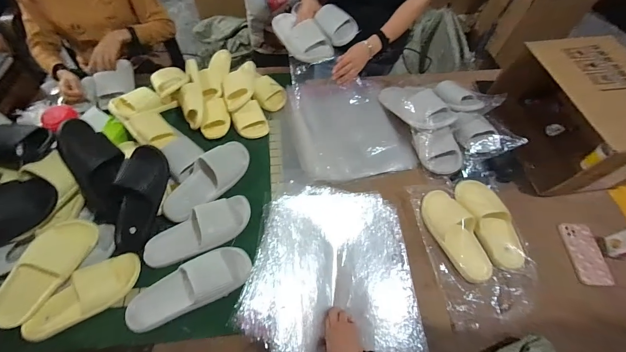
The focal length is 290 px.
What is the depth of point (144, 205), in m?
0.685
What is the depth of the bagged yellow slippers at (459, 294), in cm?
75.6
